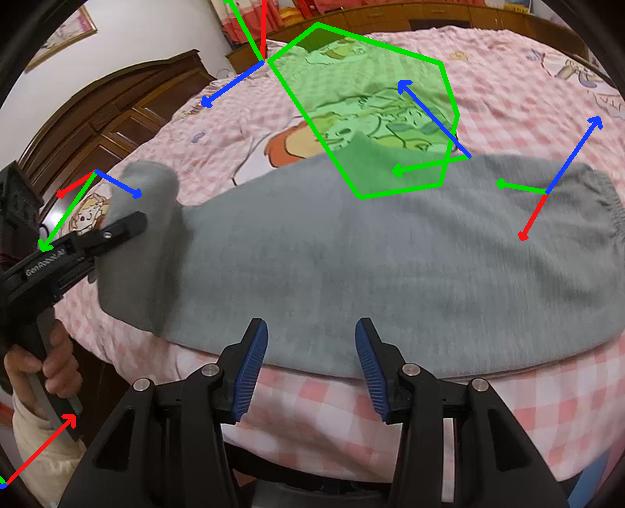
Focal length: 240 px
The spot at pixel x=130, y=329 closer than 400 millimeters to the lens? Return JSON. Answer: {"result": true}
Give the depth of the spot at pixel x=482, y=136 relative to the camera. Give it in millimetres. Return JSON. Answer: {"result_mm": 208}
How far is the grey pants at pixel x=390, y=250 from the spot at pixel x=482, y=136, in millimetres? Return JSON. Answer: {"result_mm": 215}
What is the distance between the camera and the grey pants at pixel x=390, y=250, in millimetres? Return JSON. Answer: {"result_mm": 161}
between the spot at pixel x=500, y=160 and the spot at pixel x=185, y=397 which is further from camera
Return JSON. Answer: {"result": "spot at pixel x=500, y=160"}
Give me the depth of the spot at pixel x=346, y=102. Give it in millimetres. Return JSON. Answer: {"result_mm": 363}
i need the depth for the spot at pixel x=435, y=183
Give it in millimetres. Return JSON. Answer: {"result_mm": 168}
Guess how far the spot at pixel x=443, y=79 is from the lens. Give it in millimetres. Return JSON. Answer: {"result_mm": 291}
